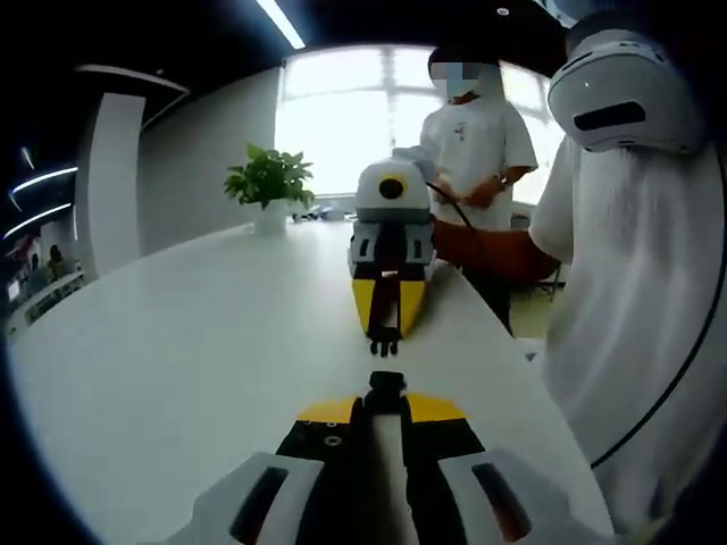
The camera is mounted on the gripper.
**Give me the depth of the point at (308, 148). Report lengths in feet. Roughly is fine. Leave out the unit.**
7

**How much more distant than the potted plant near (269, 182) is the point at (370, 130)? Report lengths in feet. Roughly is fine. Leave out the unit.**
4

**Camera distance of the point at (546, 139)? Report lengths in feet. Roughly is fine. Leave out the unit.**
6

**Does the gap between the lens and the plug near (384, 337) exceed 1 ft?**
no

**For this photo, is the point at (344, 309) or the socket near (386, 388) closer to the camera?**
socket near (386, 388)

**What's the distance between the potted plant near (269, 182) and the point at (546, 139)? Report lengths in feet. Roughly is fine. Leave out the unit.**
9

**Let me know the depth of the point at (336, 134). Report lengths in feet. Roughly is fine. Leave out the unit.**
7

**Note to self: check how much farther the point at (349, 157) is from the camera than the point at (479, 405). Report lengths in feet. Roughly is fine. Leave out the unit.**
7

